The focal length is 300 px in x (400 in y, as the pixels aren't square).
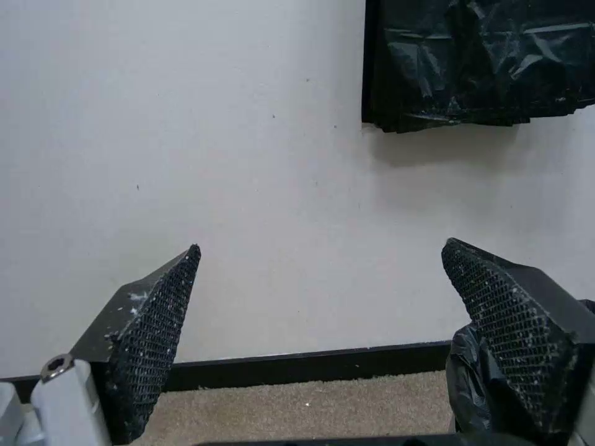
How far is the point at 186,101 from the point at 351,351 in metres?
0.481

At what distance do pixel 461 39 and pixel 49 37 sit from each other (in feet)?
2.128

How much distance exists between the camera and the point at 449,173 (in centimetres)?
54.5

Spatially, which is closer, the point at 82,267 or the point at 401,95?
the point at 401,95

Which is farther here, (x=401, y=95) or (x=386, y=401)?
(x=386, y=401)

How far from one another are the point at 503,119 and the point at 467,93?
0.072 m

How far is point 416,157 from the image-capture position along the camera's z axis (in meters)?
0.538

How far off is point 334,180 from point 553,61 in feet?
1.108

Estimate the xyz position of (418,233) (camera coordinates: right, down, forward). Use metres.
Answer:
(0.229, 0.011, 0.575)

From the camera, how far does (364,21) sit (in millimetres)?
483

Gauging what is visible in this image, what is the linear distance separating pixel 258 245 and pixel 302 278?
0.099 m

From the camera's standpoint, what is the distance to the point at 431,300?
0.610 meters

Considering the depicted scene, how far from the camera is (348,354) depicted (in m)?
0.631

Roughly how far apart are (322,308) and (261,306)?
123mm

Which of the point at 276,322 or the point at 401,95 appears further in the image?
the point at 276,322

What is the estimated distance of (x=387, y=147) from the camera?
53.4 centimetres

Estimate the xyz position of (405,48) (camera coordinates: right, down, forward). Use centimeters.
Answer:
(15.2, -18.9, 42.6)

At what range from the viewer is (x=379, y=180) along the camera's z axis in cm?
55.0

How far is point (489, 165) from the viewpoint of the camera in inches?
21.30

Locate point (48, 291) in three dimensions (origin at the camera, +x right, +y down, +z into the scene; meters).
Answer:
(-0.505, 0.099, 0.604)

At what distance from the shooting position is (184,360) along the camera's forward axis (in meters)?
0.638
